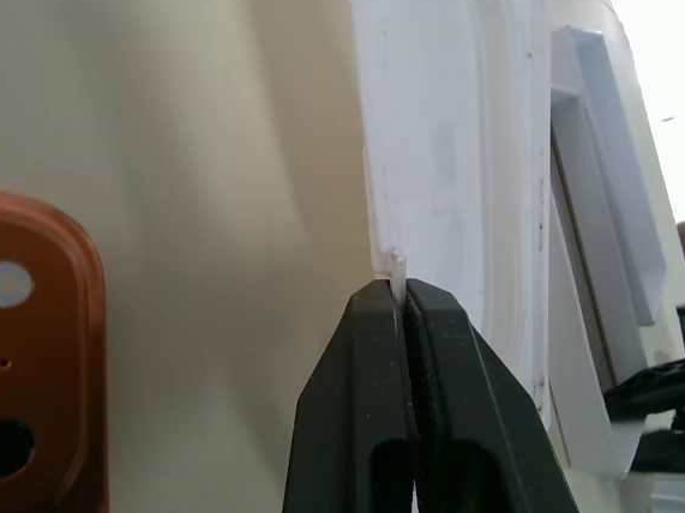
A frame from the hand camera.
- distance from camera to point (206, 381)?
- I'd say 9.6 cm.
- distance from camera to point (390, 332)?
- I'd say 7.3 cm.
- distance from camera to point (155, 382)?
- I'd say 8.9 cm.
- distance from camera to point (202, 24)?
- I'd say 11.0 cm.
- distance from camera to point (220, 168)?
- I'd say 10.7 cm.
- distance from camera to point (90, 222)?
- I'd say 8.5 cm.
